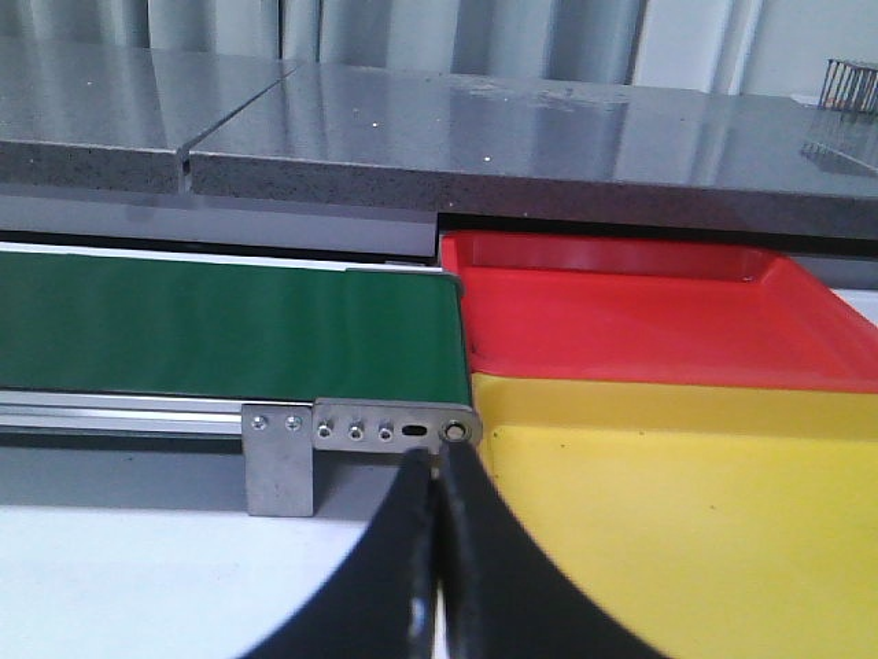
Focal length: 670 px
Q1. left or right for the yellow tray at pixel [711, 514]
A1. right

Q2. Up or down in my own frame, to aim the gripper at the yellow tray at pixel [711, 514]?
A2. down

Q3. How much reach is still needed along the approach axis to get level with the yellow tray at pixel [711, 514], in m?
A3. 0.207

